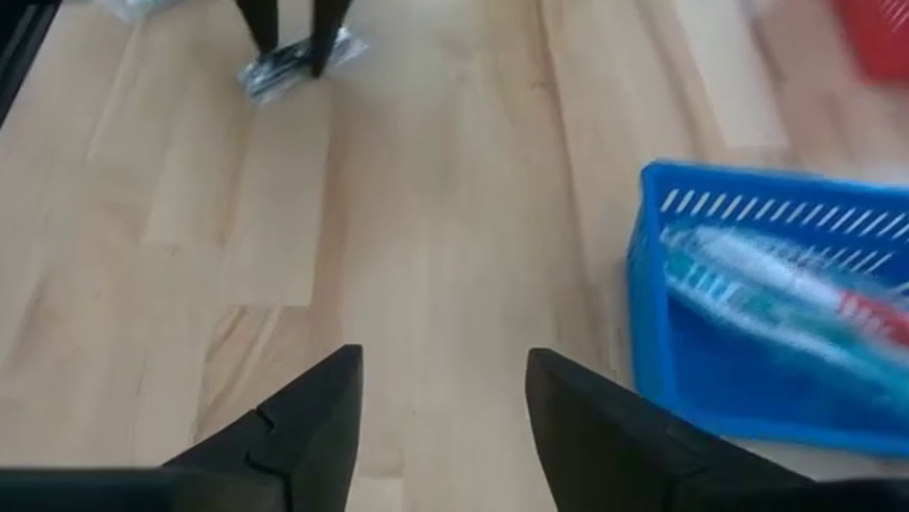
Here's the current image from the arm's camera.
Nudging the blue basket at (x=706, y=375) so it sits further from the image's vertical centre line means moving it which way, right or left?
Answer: right
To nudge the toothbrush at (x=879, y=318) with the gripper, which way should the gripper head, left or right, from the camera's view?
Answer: right
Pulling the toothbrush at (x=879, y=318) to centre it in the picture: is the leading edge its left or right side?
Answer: left
